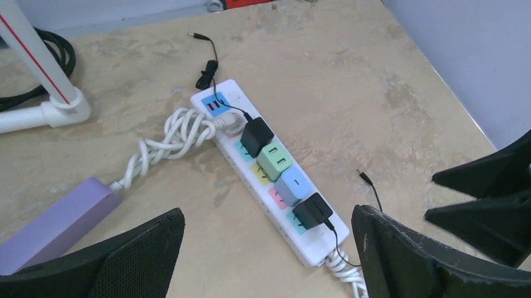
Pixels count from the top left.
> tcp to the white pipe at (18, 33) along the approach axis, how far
0.170 meters
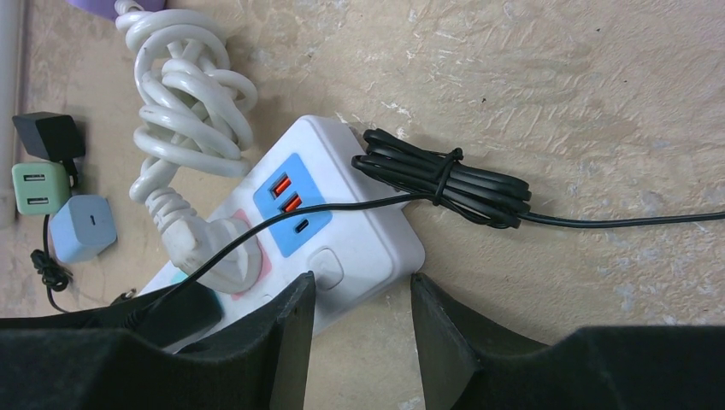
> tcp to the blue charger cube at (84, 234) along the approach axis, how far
0.094 meters
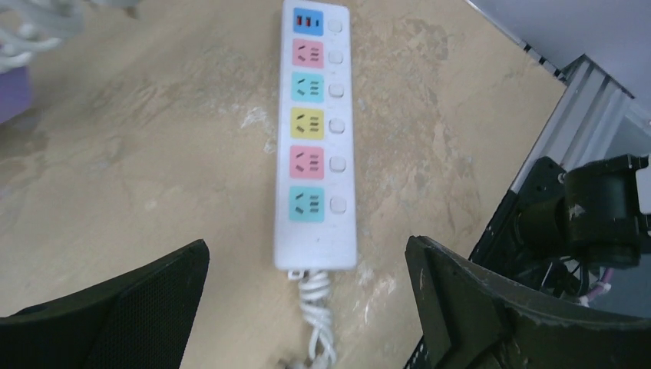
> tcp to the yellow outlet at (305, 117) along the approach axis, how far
0.200 meters
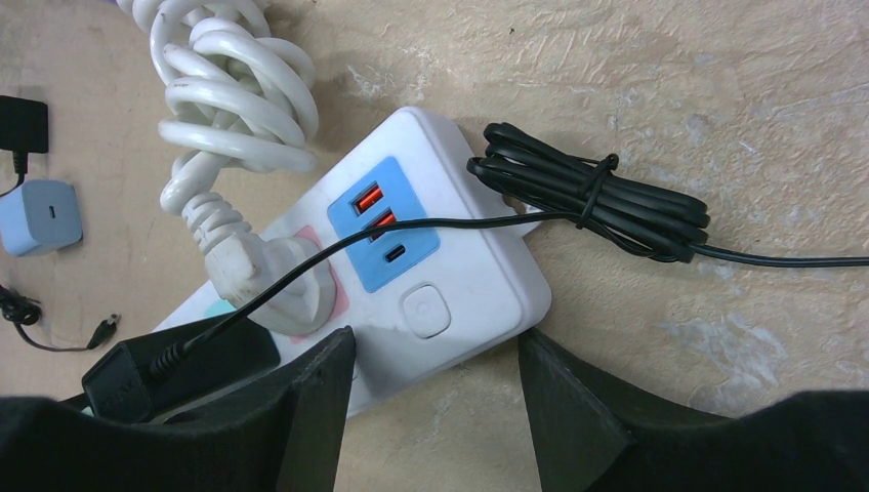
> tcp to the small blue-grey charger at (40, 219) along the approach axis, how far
0.121 meters
